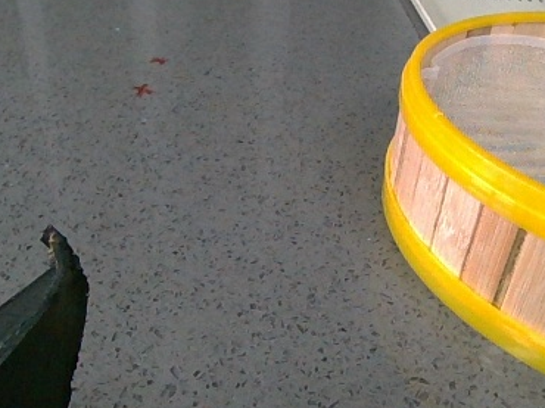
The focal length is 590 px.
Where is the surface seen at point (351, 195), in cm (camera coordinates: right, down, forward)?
(4.0, -0.5, 30.1)

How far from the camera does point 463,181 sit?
0.212m

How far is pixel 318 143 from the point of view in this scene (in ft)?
1.114

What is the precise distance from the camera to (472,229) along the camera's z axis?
0.218m

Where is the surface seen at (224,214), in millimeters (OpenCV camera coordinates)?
(-23, 5, 283)

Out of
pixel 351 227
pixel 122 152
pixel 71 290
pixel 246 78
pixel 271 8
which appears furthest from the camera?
pixel 271 8

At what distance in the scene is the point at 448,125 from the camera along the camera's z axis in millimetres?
223

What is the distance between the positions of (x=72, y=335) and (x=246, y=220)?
0.189 meters

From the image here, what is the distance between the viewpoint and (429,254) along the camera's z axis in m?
0.245

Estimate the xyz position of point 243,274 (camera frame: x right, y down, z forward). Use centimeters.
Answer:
(-1.2, 2.9, 25.1)

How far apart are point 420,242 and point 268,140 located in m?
0.123

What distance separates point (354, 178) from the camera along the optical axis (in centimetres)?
31.2

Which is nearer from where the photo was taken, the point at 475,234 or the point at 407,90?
the point at 475,234

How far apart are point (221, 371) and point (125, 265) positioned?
0.224 feet

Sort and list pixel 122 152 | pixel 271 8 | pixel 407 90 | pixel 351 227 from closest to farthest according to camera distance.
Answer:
pixel 407 90
pixel 351 227
pixel 122 152
pixel 271 8

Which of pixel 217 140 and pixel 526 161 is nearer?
pixel 526 161

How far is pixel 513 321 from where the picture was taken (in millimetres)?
219

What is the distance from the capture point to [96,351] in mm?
217

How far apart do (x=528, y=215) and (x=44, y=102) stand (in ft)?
0.958

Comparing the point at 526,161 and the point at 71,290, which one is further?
the point at 526,161

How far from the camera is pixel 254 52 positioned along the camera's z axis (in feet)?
1.460

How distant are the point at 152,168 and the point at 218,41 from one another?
0.607 feet
